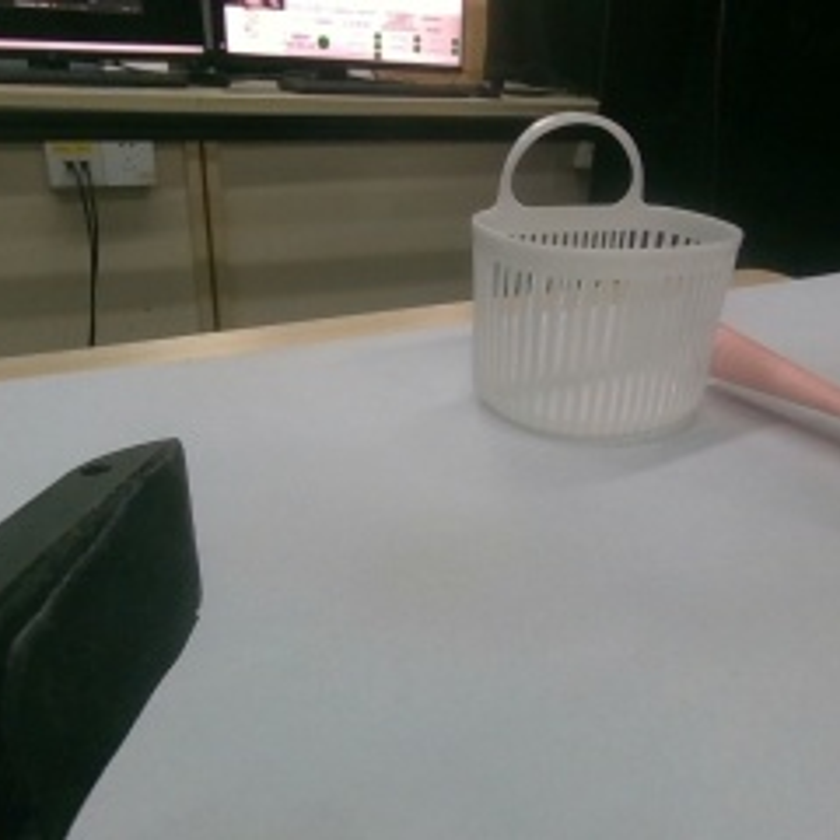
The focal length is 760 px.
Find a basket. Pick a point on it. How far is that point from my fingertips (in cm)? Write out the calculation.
Where the fingertips would meet: at (535, 470), depth ~ 11.4 cm
Basket: at (607, 274), depth ~ 32.5 cm
Forward = object depth - fingertip depth = 32.5 - 11.4 = 21.1 cm
Right of the fingertips ~ 4.8 cm
Down from the fingertips ~ -7.0 cm
Distance = sqrt(forward**2 + right**2 + down**2) = sqrt(21.1**2 + 4.8**2 + (-7.0)**2) = 22.7 cm
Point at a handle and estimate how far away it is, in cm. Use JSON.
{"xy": [558, 120], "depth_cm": 37.9}
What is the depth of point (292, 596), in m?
0.252
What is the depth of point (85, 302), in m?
1.366
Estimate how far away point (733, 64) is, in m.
1.401
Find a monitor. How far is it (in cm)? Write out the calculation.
Pixel: (316, 36)
Edges: (215, 36), (463, 36)
Apparent size = 463 - 215 = 248 px
True size ~ 59.1 cm
Distance = focal length * true size / apparent size = 760 * 59.1 / 248 = 181.1 cm
